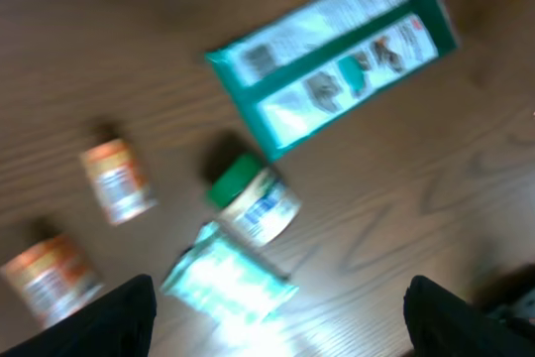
**To grab the packet seen at (309, 65), do I steer left or right?**
Going by the photo, right.

